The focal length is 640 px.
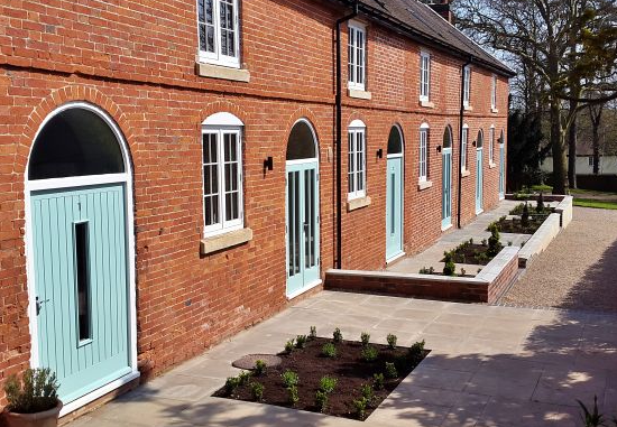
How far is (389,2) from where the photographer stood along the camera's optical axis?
17566 mm

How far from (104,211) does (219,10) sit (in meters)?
3.39

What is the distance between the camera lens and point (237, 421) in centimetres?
626

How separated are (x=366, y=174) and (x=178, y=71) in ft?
22.1

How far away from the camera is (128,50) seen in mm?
6806

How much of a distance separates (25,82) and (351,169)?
27.2 ft

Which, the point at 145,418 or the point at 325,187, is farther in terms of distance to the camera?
the point at 325,187

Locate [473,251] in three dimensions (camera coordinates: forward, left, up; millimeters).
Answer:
(16237, -4222, -972)

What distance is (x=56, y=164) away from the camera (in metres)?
6.13

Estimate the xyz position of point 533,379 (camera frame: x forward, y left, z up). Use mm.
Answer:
(7331, -2585, -1907)

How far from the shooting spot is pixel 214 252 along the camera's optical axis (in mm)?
8495

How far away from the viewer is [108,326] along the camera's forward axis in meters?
6.75

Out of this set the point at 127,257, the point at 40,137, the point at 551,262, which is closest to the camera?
the point at 40,137

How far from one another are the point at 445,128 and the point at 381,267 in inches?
279

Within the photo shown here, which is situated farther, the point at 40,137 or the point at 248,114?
the point at 248,114

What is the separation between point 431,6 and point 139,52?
81.6 ft

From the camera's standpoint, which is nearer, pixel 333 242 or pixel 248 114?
pixel 248 114

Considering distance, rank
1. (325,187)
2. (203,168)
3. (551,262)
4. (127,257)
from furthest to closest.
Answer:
(551,262), (325,187), (203,168), (127,257)

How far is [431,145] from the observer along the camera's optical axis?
18188 mm

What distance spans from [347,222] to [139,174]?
6383 millimetres

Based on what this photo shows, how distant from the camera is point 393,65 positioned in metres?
15.1

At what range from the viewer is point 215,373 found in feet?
24.9

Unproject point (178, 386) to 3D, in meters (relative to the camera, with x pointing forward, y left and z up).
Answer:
(7.18, 1.44, -1.92)
